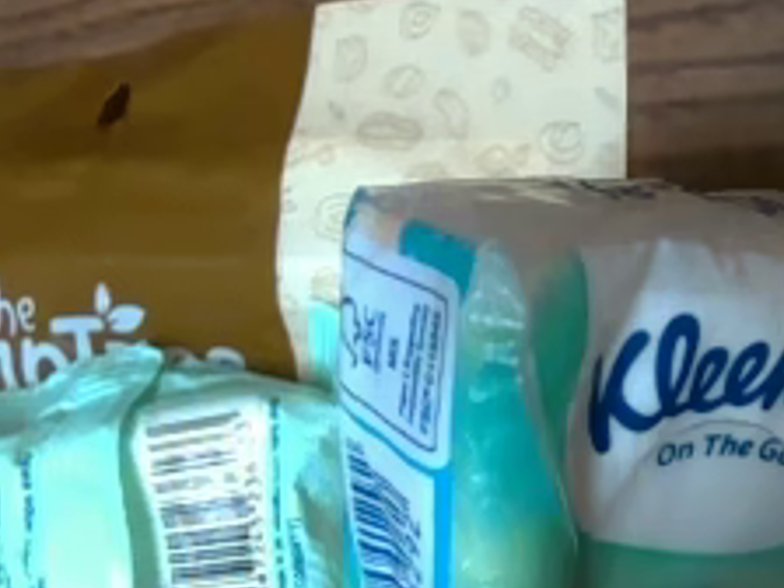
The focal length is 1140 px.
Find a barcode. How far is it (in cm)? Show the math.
Position in the image: (201, 446)
Edges: (154, 522), (266, 519)
Size in the image = sqrt((266 - 154)**2 + (522 - 519)**2) = 112 px
Actual size ~ 1.4 cm
Distance = focal length * actual size / size in the image = 1140 * 1.4 / 112 = 14.2 cm
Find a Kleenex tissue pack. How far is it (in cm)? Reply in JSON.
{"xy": [635, 372], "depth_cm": 8.0}
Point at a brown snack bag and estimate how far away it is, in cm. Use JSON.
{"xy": [92, 204], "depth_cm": 16.0}
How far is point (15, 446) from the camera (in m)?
0.143
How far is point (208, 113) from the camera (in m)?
0.156
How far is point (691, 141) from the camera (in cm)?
12.9
